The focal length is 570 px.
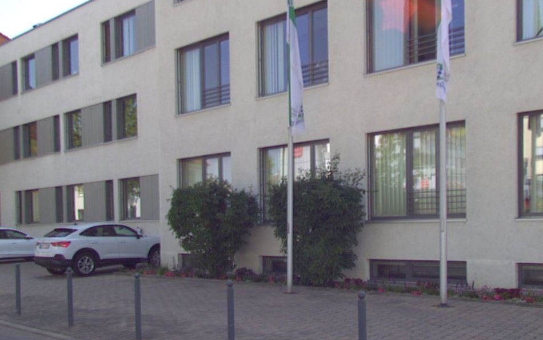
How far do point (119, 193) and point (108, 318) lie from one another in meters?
15.3

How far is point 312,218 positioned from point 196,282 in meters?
4.10

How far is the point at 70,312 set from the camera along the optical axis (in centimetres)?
1021

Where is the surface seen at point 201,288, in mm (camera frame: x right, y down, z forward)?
(-1632, 2689, 13193)

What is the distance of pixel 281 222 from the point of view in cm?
1250

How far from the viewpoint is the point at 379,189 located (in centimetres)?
1339

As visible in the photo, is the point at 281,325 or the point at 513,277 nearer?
the point at 281,325

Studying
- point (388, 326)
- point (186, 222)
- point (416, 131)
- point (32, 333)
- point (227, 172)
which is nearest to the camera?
point (388, 326)

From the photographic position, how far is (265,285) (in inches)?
502

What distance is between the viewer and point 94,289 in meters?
13.8

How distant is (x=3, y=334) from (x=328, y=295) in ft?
19.4

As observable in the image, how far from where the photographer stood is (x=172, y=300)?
11398 mm

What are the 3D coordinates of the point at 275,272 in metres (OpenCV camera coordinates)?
(0.13, 2.85, 16.02)

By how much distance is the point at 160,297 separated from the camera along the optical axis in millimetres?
11860

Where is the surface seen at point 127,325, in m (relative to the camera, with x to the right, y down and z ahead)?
(-2.23, 2.35, 8.73)

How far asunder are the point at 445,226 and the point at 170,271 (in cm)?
871

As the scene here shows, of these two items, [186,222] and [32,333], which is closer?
[32,333]

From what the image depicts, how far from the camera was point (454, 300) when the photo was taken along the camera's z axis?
979 centimetres

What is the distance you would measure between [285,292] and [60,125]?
62.5 ft

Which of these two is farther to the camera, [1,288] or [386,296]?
[1,288]

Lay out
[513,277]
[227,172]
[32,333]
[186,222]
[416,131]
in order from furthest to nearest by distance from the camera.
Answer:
[227,172], [186,222], [416,131], [513,277], [32,333]

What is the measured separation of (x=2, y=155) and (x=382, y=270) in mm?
24687

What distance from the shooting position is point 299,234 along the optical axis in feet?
39.2
